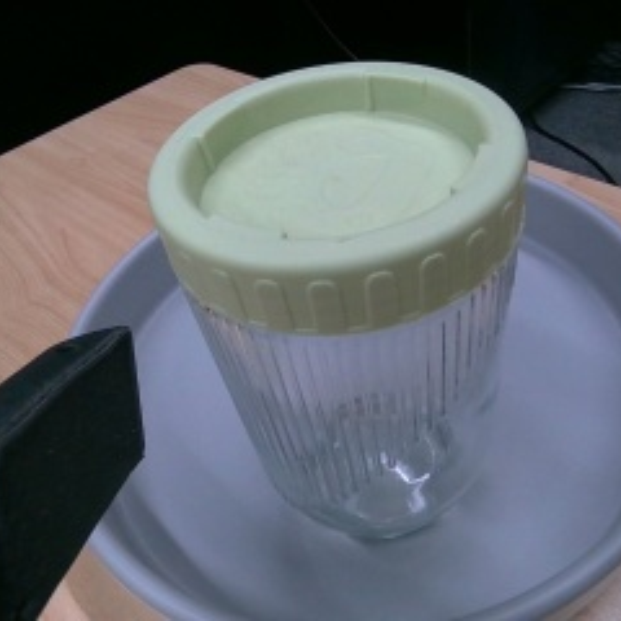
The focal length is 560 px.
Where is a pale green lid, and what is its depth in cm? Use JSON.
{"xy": [335, 185], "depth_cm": 12.2}
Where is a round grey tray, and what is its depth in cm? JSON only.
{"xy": [203, 539], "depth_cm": 20.5}
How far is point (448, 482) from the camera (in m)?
0.16
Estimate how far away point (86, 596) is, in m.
0.21
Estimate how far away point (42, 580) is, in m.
0.07
